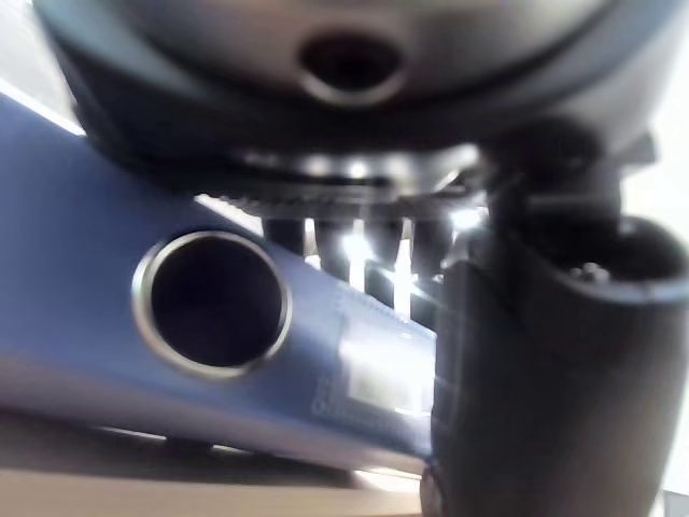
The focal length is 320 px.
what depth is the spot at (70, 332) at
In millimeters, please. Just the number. 47
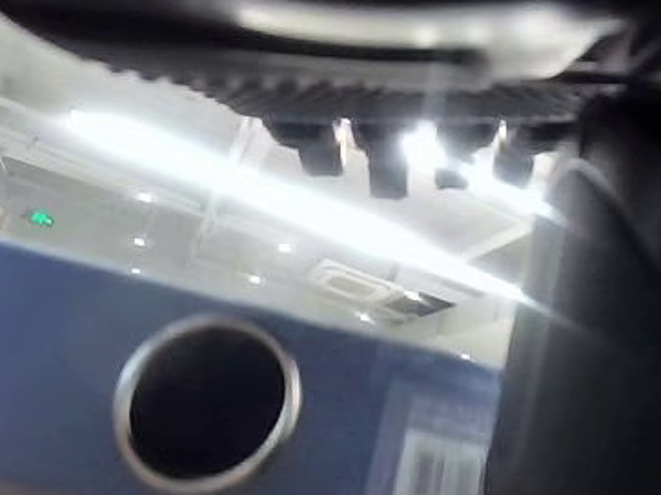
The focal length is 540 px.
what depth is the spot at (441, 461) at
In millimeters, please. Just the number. 140
